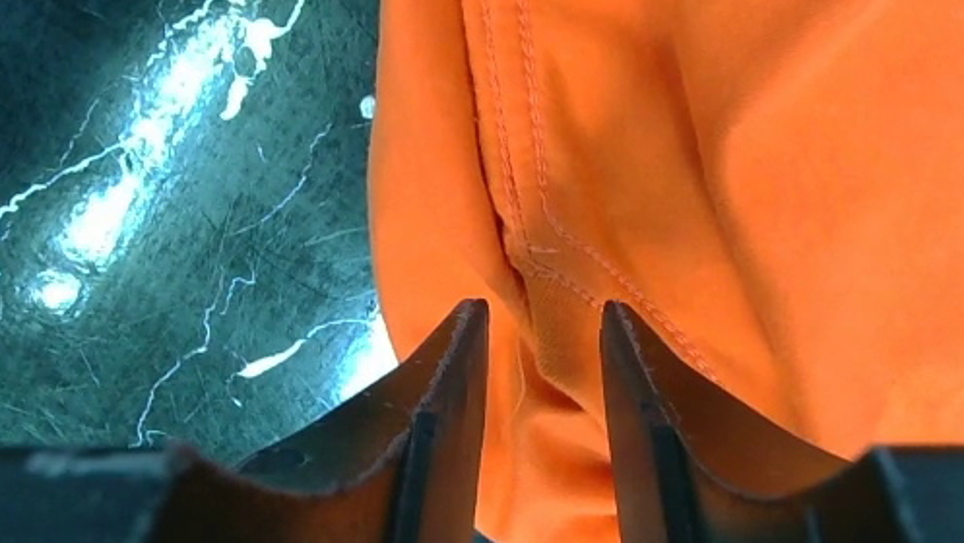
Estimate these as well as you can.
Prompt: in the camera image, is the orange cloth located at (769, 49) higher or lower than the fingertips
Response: In the camera image, the orange cloth located at (769, 49) appears higher than the fingertips.

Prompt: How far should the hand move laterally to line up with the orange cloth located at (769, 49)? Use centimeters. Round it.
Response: Estimate: 4 centimeters to the right.

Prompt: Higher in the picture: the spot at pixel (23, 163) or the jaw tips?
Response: In the picture, the spot at pixel (23, 163) appears higher than the jaw tips.

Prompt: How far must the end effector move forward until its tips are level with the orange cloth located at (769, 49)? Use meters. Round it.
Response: Roughly 0.03 meters ahead of the tips.

